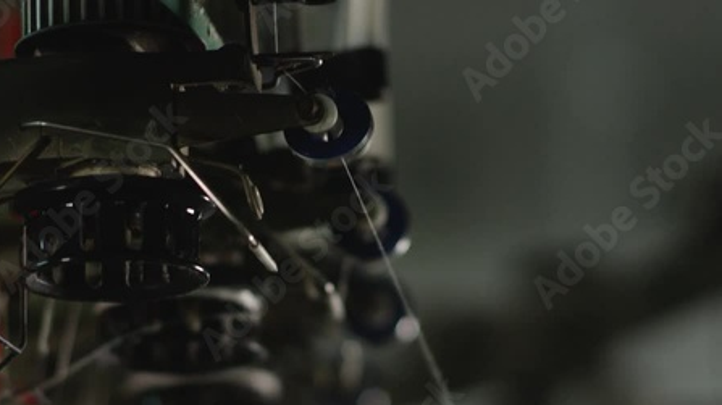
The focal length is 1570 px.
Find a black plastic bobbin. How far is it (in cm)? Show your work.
Pixel: (112, 237)
Endpoints: (23, 236), (197, 239)
Apparent size = √((197 - 23)² + (239 - 236)²) = 174 px
Actual size ≈ 4.7 cm
Depth = focal length × actual size / apparent size = 1570 × 4.7 / 174 = 42.4 cm
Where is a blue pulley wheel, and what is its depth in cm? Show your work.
Pixel: (335, 131)
Endpoints: (296, 154), (370, 110)
Apparent size = √((370 - 296)² + (154 - 110)²) = 86 px
Actual size ≈ 2.3 cm
Depth = focal length × actual size / apparent size = 1570 × 2.3 / 86 = 42.0 cm
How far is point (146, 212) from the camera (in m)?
0.420
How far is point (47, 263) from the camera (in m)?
0.414
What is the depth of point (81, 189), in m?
0.415
